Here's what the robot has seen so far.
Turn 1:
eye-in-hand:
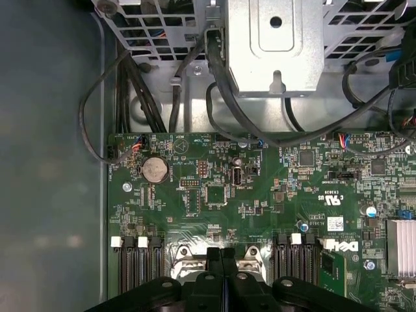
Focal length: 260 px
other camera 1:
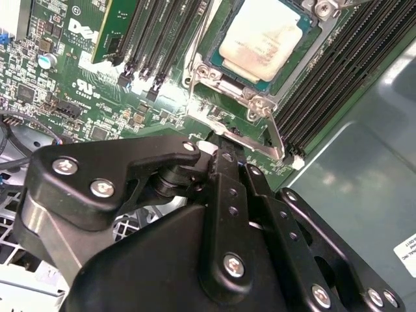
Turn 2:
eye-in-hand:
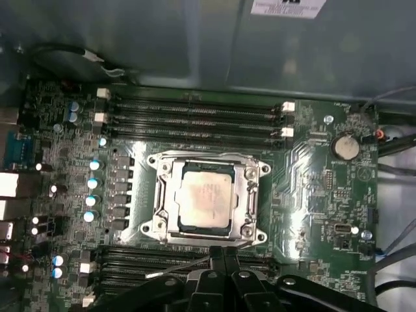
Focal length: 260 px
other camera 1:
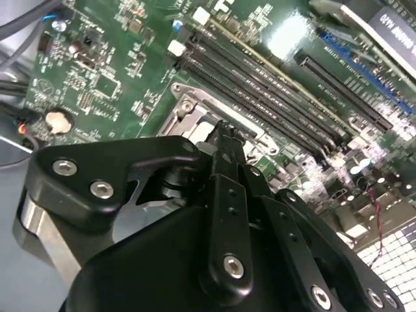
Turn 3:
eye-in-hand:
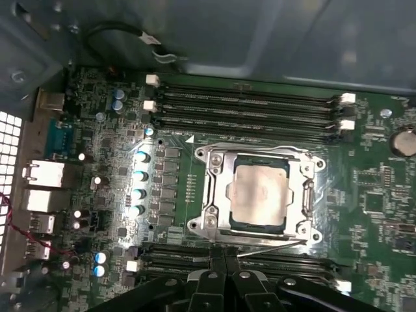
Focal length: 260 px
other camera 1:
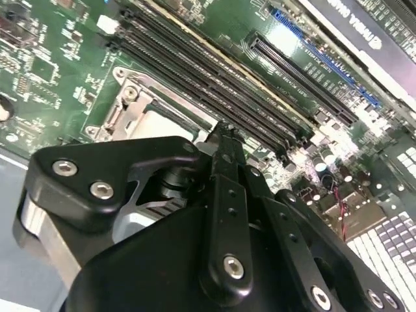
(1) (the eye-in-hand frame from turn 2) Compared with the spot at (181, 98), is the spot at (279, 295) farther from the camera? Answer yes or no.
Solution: No
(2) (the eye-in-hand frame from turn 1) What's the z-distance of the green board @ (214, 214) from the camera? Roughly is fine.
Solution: Somewhere near 0.21 meters.
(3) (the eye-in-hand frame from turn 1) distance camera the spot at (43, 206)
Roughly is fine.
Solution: It's about 0.13 meters away.
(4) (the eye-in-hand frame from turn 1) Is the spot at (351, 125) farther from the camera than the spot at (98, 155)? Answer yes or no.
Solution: Yes
